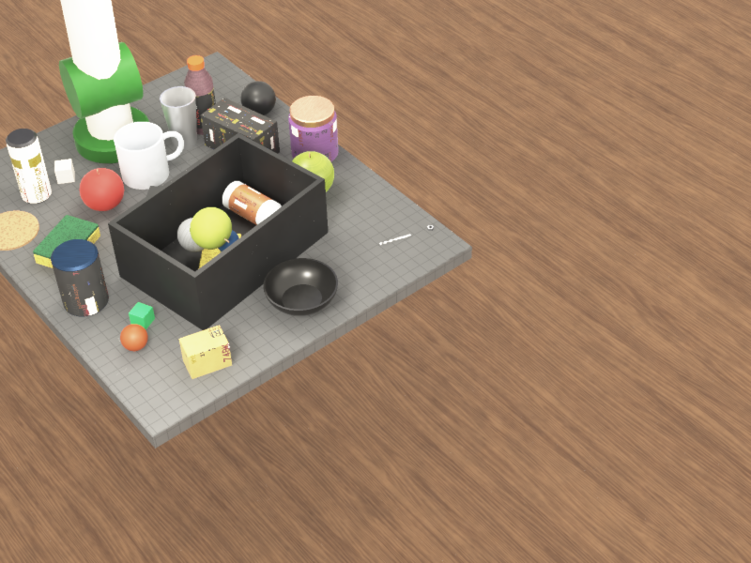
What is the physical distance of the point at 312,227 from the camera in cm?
213.2

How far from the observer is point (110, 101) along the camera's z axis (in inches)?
88.73

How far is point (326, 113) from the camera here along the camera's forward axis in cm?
224.9

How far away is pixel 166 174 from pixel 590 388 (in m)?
1.249

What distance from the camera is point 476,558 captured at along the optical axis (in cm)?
270.0

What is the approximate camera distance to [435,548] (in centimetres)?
272.0

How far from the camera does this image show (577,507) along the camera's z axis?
278.9 centimetres

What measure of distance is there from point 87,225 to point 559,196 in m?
1.707

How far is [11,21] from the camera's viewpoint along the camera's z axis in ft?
13.894

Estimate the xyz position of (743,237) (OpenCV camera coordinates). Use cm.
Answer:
(99.1, -11.7, 339.9)

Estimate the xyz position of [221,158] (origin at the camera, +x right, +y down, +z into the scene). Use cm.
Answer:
(-26.5, -21.2, 216.8)

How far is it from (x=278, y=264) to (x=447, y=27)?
7.344 feet

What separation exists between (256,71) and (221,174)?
1872 mm

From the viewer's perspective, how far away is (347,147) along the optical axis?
12.178ft

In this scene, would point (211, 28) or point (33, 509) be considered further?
point (211, 28)

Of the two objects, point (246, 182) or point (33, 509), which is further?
point (33, 509)

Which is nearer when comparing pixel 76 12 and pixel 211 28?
pixel 76 12
